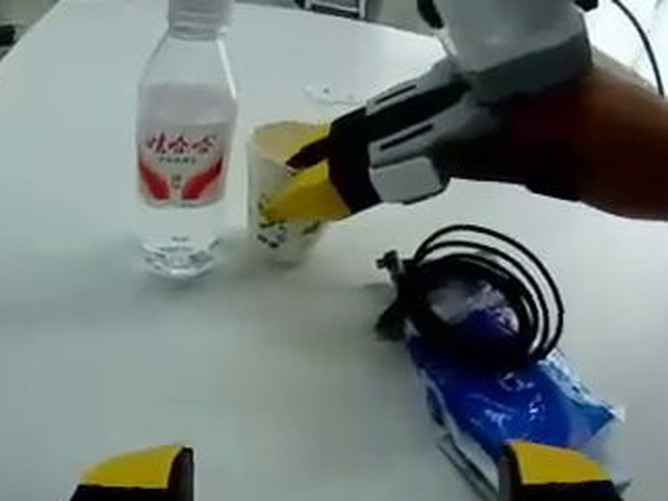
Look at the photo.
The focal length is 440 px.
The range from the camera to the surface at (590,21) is 229 centimetres.
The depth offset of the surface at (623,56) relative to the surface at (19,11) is -67 centimetres.
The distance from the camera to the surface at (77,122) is 37 centimetres.
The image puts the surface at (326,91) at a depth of 58 centimetres.
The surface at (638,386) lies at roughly 30 centimetres from the camera.
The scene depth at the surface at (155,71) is 18 centimetres.
